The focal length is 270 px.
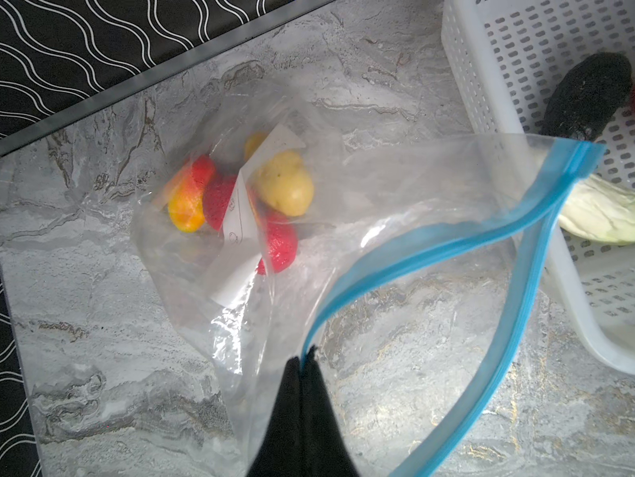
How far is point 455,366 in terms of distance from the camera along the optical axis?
0.974 feet

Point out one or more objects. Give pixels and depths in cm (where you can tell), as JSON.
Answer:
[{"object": "white long vegetable", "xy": [607, 214], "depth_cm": 23.6}, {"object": "clear bag", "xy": [385, 194]}, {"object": "yellow potato", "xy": [285, 183], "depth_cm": 28.9}, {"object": "white label", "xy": [239, 231]}, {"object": "yellow-orange fruit", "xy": [186, 206], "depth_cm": 28.0}]

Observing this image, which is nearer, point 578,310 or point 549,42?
point 578,310

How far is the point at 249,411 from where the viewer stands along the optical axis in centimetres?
31.2

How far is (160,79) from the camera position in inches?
13.10

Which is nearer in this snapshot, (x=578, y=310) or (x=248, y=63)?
(x=578, y=310)

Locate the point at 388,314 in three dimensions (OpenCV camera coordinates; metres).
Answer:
(0.077, 0.076, 0.302)

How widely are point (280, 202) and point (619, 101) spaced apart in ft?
1.046

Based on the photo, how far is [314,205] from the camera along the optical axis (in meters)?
0.299

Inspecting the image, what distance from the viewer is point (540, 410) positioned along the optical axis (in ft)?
0.955

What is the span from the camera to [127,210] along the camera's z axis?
32.3cm

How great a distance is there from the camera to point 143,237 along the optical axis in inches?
12.60

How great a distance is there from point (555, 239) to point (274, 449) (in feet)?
0.720

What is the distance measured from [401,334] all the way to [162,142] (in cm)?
35.5

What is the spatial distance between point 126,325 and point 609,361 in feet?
1.464

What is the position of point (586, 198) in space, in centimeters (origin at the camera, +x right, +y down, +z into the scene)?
(22.7, -3.2, 23.5)

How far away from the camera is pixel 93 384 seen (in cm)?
32.6
